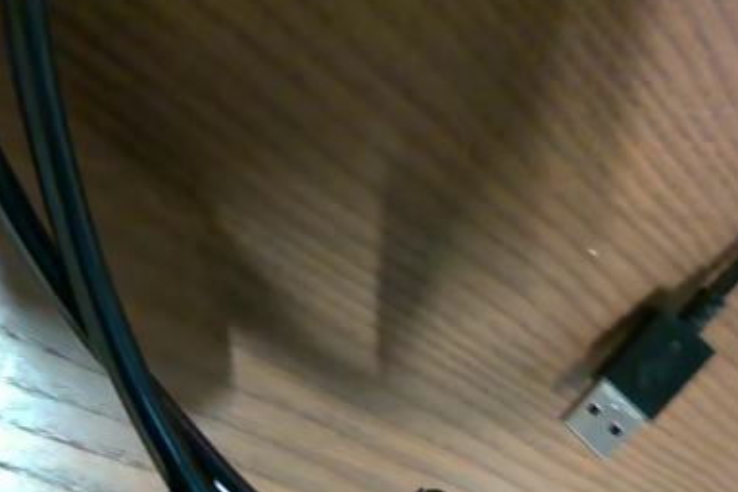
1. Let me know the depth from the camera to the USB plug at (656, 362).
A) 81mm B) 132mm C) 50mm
B) 132mm
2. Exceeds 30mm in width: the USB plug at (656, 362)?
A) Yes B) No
B) No
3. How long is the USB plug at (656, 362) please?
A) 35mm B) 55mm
A) 35mm
